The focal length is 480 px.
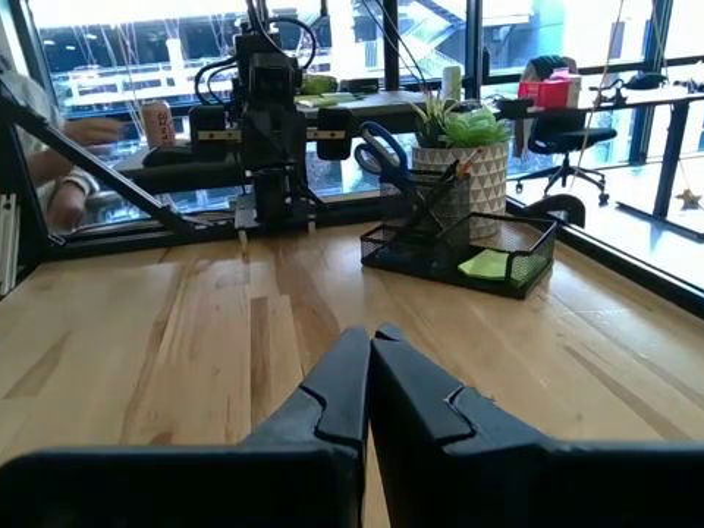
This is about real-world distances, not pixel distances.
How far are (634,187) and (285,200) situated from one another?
3647 mm

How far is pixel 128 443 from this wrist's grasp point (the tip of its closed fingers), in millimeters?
300

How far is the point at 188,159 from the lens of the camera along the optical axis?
1.018 m

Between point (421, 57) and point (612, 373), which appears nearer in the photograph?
point (612, 373)

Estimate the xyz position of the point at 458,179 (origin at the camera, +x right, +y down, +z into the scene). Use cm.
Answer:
(12.8, -10.2, 58.7)

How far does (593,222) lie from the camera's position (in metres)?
3.100

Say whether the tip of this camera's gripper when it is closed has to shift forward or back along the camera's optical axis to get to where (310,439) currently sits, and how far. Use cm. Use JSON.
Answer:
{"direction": "back", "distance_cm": 5.0}

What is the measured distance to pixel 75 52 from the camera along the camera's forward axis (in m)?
3.160

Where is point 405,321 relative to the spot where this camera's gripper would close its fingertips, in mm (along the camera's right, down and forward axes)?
(47, 38, 365)

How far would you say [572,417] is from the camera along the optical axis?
34.0 centimetres

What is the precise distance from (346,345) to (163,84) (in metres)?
3.639

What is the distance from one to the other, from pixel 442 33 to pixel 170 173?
311.7 centimetres

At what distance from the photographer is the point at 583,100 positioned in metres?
2.401

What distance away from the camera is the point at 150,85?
3.249m

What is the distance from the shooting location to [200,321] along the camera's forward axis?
0.496 metres

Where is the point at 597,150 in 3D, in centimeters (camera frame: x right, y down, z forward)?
(196.2, -91.1, 392.3)

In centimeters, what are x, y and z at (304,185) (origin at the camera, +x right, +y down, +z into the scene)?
(-7.5, -12.1, 73.9)

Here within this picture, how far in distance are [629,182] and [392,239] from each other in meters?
3.779

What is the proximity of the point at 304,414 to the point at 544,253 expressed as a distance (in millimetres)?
517

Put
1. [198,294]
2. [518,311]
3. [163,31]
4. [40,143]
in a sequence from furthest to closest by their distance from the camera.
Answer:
[163,31]
[40,143]
[198,294]
[518,311]

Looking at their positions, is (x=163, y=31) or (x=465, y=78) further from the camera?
(x=465, y=78)

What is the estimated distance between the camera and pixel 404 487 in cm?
7.6

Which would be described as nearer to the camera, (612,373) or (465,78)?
(612,373)

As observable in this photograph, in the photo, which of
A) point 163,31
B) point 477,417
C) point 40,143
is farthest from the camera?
point 163,31

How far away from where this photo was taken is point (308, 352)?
1.419ft

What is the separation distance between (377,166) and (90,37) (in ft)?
11.148

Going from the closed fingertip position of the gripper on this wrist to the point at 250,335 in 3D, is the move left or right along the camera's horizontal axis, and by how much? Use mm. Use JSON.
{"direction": "left", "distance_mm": 105}
